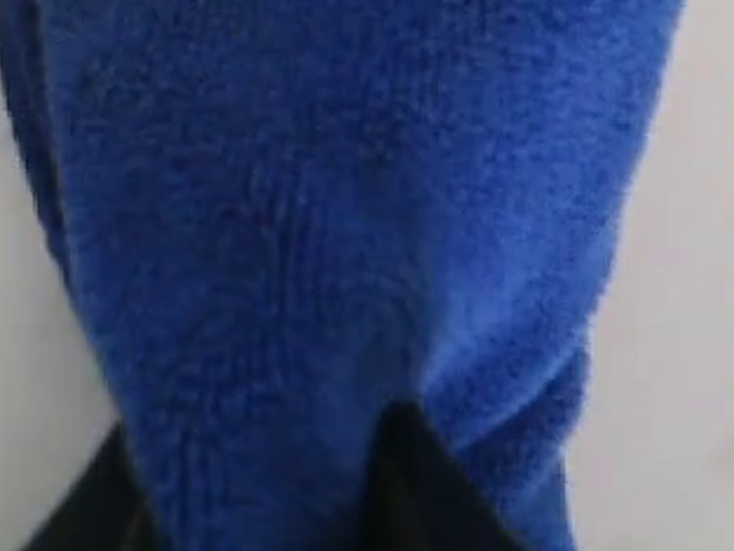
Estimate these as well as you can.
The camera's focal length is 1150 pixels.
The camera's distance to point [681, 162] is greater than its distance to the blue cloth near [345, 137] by 6.0 centimeters.
